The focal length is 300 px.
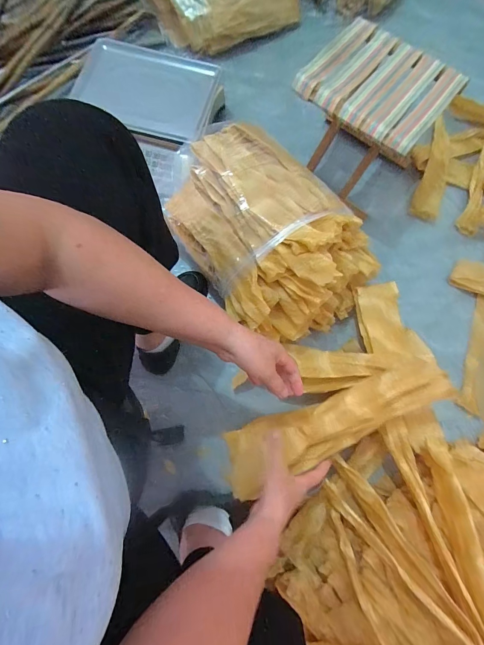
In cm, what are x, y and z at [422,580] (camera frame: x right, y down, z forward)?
(26.7, 38.2, 45.1)

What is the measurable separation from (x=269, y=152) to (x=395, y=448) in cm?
62.6

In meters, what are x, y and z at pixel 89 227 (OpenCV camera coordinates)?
(-0.145, -0.091, 0.289)

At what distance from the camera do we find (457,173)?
798 mm

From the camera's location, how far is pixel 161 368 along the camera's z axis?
68.4 centimetres

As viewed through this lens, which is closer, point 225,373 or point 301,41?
point 225,373

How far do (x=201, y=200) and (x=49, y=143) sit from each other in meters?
0.602

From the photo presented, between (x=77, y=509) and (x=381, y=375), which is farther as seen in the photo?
(x=381, y=375)

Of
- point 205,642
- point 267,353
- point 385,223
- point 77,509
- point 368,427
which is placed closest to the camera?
point 77,509

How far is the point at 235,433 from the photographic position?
0.593 metres

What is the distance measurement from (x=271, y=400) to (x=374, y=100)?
642 mm

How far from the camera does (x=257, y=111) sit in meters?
0.971

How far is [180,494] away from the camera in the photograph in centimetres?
63.2

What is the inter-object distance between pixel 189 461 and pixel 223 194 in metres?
0.557

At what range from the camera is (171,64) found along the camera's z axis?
2.598 feet

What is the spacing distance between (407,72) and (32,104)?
3.010 ft

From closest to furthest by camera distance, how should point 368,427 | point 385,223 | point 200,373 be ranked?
1. point 368,427
2. point 200,373
3. point 385,223

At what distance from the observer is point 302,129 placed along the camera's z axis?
94.1 centimetres

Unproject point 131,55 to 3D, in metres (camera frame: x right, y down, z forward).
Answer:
(-0.282, -0.682, 0.777)

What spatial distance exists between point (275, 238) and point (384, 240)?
16.00 inches

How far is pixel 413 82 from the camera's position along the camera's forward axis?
603mm

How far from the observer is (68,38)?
0.903 m

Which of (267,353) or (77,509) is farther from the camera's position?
(267,353)
